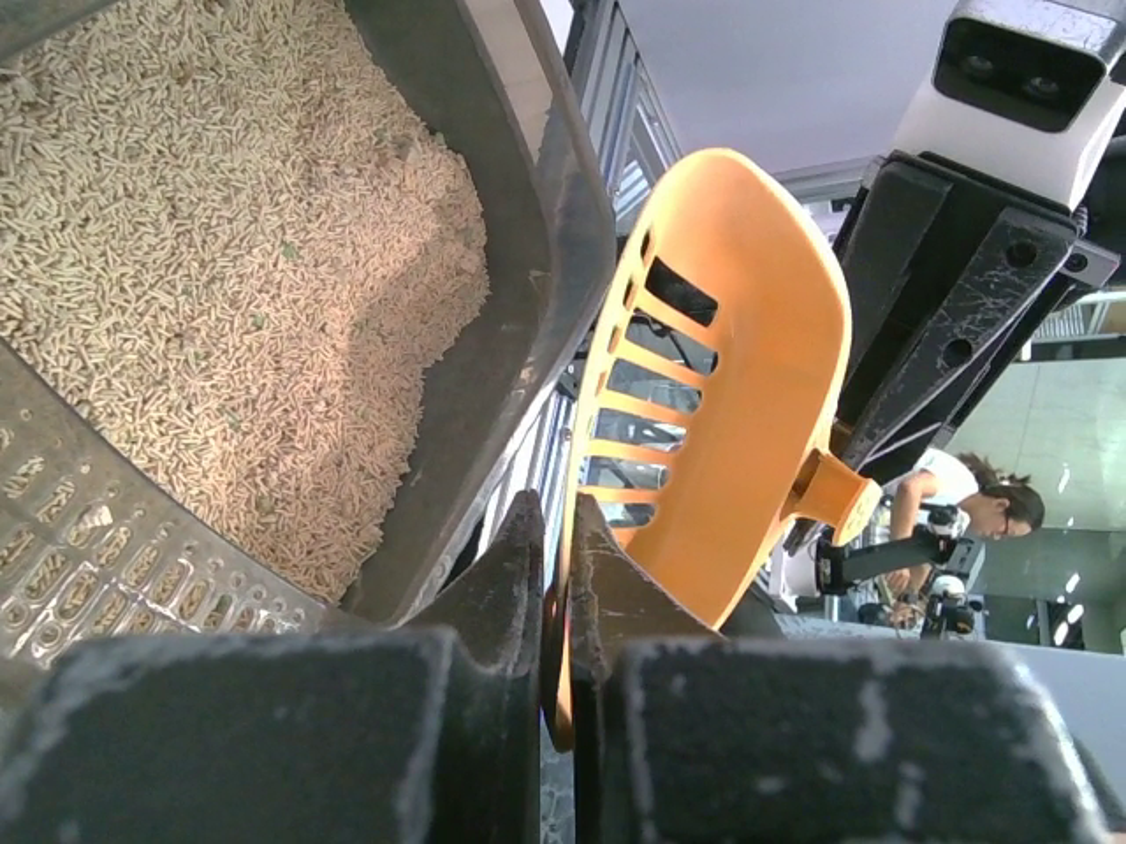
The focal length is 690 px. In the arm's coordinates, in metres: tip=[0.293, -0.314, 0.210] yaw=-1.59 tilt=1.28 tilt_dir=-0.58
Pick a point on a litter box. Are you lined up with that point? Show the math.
Litter box: at (108, 558)
Spot straight below the gripper: (196, 500)
Error right in the picture ~ -0.028 m
Error up in the picture ~ -0.015 m
Picture right, in the arm's axes = (cos(yaw), sin(yaw)) = (cos(-1.59), sin(-1.59)) = (-0.019, -1.000)
Picture up, in the arm's axes = (-sin(yaw), cos(yaw)) = (1.000, -0.019)
Move = error right * picture right + error up * picture up = -0.028 * (-0.019, -1.000) + (-0.015) * (1.000, -0.019) = (-0.014, 0.028) m
New position = tip + move = (0.293, -0.314) + (-0.014, 0.028) = (0.279, -0.286) m
Distance to move = sqrt((-0.014)**2 + 0.028**2) = 0.031 m
Lined up (within 0.02 m)? 0.031 >= 0.02, so no
